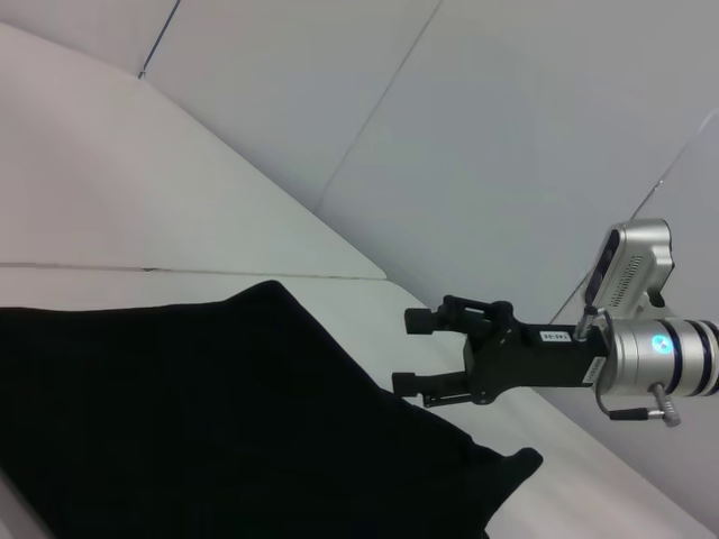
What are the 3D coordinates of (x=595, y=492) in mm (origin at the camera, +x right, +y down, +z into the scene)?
(236, 211, 667)

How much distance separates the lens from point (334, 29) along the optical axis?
987 mm

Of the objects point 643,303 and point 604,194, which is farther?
point 604,194

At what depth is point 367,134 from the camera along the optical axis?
0.975m

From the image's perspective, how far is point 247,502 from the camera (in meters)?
0.345

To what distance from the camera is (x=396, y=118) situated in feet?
3.136

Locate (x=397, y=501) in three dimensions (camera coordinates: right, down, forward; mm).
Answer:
(28, 140, 423)

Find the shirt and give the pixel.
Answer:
(226, 417)

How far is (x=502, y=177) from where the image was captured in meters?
0.894

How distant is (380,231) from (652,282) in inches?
19.93

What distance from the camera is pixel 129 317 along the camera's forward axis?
0.439 m

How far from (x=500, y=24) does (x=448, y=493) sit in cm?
64.8

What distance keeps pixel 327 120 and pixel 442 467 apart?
0.630m

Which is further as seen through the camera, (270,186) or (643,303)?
(270,186)

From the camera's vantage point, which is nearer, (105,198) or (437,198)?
(105,198)

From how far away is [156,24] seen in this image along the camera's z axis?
42.05 inches

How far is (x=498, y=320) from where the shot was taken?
19.26 inches

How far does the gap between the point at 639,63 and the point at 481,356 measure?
51.5 cm
